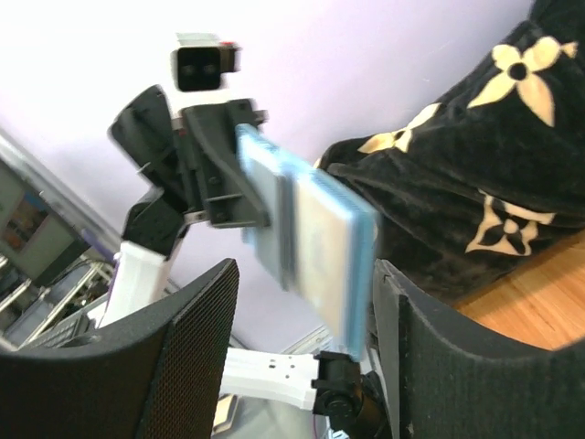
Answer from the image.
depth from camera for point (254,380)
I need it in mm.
549
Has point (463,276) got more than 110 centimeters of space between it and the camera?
no
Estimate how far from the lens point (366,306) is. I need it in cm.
21
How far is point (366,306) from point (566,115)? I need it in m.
0.50
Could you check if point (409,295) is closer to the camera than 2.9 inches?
no
